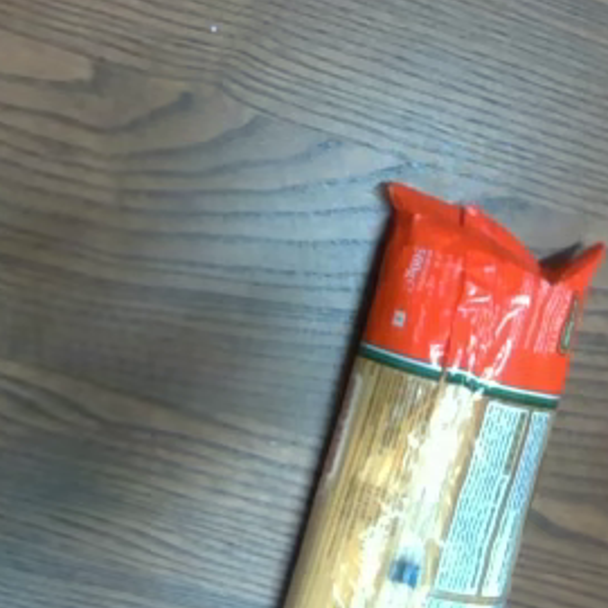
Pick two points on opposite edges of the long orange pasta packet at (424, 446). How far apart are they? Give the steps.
Actual size ≈ 7.8 cm
Opposite edges: (339, 424), (535, 475)
Apparent size = √((535 - 339)² + (475 - 424)²) = 203 px
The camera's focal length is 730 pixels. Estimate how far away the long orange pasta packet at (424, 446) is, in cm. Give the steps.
Depth = focal length × actual size / apparent size = 730 × 7.8 / 203 = 28.0 cm
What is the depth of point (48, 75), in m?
0.287
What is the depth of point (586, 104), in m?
0.317
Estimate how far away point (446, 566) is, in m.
0.275
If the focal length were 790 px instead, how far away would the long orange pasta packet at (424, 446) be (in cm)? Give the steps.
Depth = focal length × actual size / apparent size = 790 × 7.8 / 203 = 30.4 cm
